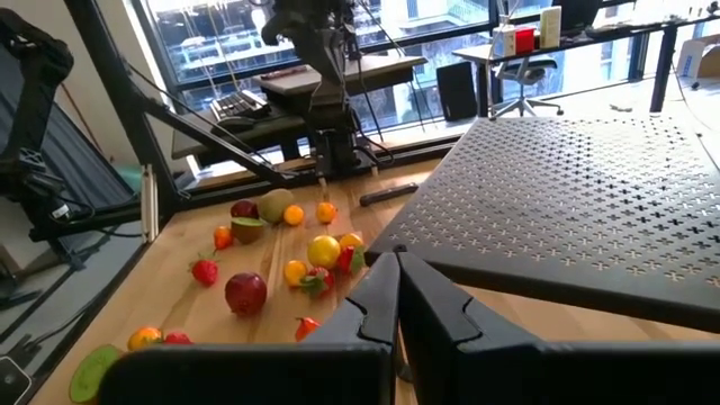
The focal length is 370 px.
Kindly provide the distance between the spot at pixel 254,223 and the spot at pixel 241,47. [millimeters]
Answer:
3319 mm
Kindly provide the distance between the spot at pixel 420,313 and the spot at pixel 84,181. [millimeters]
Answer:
3434 mm
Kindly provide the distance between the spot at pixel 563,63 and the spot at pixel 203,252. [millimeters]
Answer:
3980 mm
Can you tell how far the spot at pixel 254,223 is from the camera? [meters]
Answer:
0.571 m
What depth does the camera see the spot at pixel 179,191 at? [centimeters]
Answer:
73.3 cm
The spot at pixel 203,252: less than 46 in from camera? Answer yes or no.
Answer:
Yes
